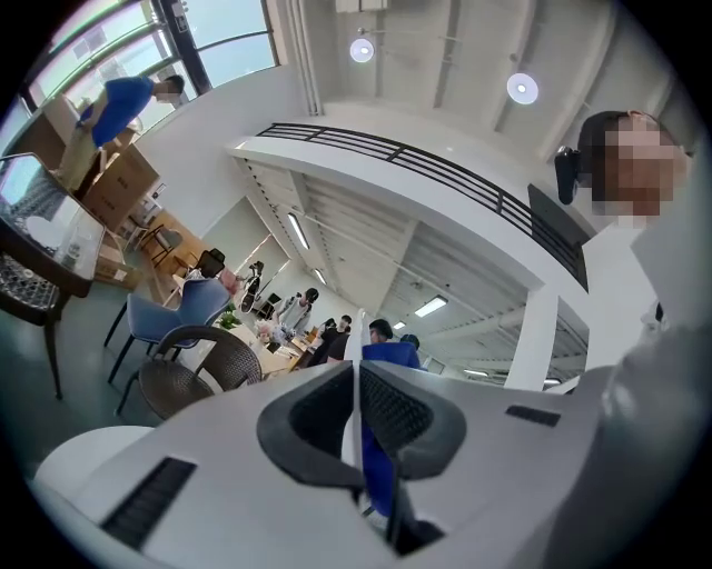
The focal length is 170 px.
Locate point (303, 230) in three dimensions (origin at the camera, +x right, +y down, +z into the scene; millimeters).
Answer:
(-1220, -1219, 3818)

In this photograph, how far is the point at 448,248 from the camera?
6.226 ft

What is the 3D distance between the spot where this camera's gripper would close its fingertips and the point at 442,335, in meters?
4.74

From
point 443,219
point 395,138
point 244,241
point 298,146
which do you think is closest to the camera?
point 443,219

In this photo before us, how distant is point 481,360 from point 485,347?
113.2 cm

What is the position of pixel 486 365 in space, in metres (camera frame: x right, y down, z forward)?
(3.652, 2.315, 3.639)

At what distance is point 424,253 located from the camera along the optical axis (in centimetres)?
227.5

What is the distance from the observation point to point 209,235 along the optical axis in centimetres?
316.8

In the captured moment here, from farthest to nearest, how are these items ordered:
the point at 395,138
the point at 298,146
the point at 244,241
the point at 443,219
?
1. the point at 244,241
2. the point at 395,138
3. the point at 298,146
4. the point at 443,219

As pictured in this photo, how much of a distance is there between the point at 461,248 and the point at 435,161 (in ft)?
4.36

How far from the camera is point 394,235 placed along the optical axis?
92.68 inches

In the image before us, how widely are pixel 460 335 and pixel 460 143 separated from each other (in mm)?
3527

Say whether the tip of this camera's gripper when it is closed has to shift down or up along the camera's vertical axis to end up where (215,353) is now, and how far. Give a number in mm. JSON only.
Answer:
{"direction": "down", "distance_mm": 353}

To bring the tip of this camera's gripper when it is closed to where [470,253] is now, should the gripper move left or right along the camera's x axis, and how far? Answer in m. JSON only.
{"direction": "right", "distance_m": 1.351}

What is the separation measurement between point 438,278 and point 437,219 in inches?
53.56

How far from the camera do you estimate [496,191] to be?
1.71 meters

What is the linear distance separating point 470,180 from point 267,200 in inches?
180.88

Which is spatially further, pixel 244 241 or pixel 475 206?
pixel 244 241

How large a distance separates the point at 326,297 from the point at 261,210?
3.53 meters

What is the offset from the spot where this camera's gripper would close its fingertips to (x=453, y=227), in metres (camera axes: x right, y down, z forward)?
(0.885, -0.545, 1.239)

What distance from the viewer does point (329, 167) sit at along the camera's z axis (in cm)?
162.1

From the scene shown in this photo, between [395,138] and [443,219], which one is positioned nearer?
[443,219]

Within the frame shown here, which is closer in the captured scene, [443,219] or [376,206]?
[443,219]

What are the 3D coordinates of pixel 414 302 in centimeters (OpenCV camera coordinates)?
(142.1, 50.7, 382.3)

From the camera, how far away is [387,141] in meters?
2.08

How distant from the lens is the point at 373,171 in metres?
1.56

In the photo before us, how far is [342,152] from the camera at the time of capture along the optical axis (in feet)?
5.67
